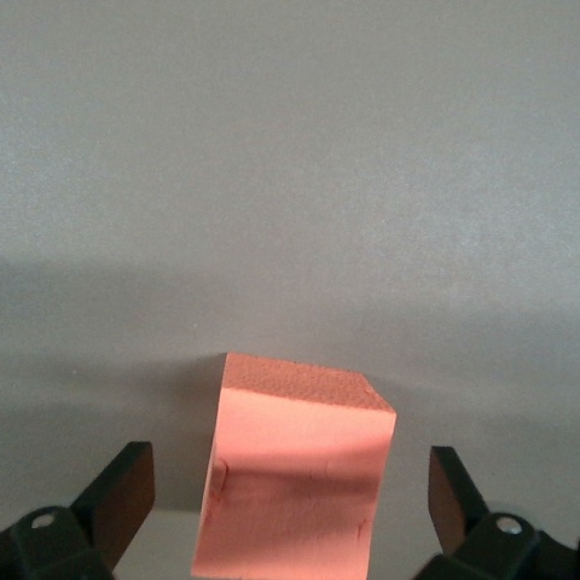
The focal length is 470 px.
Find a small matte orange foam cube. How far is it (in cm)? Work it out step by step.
Location: (302, 435)
Opposite edges: (210, 463), (377, 490)
Size in pixels = √((377 − 210)² + (490 − 463)²) = 169 px
True size ≈ 5.4 cm
Distance = focal length × true size ÷ size in pixels = 470 × 5.4 ÷ 169 = 15.0 cm
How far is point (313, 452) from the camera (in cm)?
14.8
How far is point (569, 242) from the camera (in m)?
0.217
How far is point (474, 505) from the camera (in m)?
0.117
